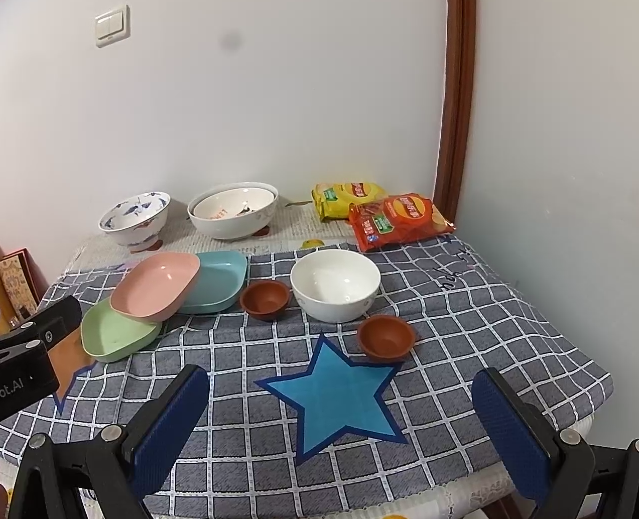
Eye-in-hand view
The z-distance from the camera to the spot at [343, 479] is 24.2 centimeters.
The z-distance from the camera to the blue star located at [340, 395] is 32.4 centimeters.
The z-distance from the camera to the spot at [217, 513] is 20.7 centimeters.
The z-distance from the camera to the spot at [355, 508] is 21.6 centimeters.
